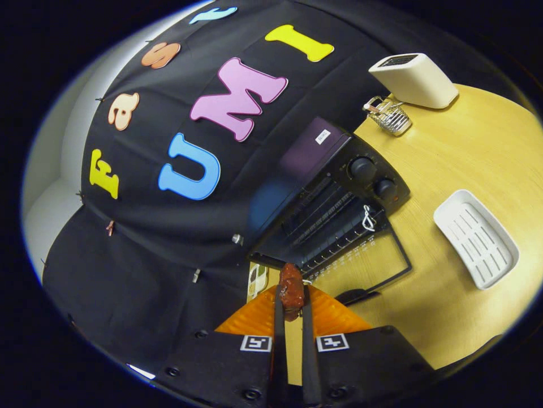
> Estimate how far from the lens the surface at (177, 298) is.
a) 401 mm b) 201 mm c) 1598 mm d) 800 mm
d
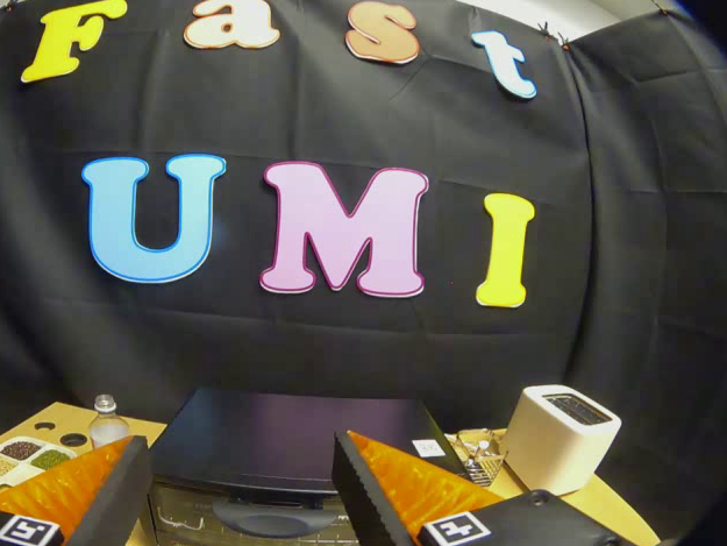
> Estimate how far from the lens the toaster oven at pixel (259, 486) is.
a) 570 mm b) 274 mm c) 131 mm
b
